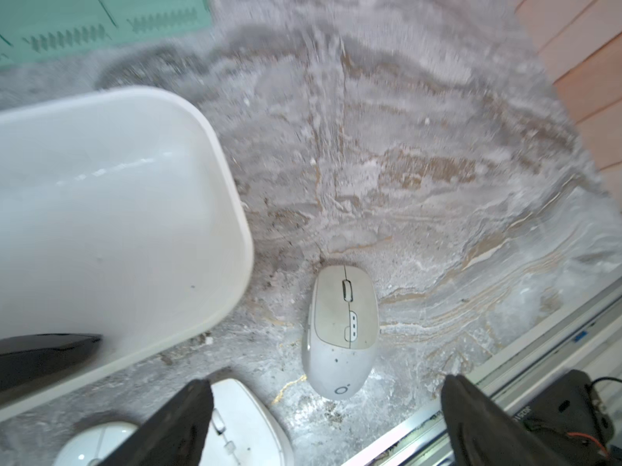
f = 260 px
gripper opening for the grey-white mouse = 6.1 centimeters
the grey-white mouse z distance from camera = 20.7 centimeters
